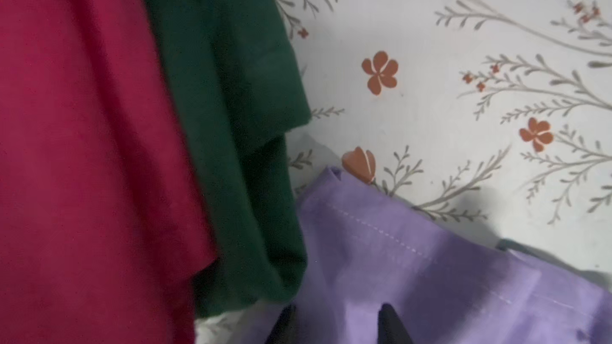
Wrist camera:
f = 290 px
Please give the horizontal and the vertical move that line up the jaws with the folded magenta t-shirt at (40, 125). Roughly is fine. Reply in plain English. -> The move is 6 centimeters left and 7 centimeters up.
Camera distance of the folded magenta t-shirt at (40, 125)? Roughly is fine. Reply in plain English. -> I'd estimate 5 centimeters.
